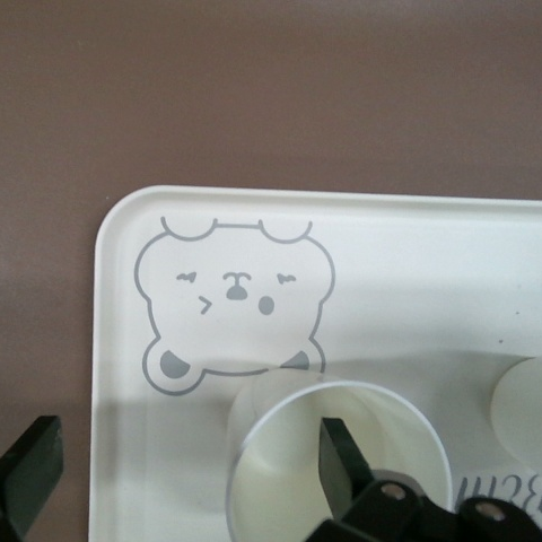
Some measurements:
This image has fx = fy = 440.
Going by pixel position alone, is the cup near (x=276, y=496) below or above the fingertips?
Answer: below
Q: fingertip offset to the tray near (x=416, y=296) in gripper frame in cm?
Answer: right by 11.5 cm, up by 4.5 cm and forward by 7.1 cm
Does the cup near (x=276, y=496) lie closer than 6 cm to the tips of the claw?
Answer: no
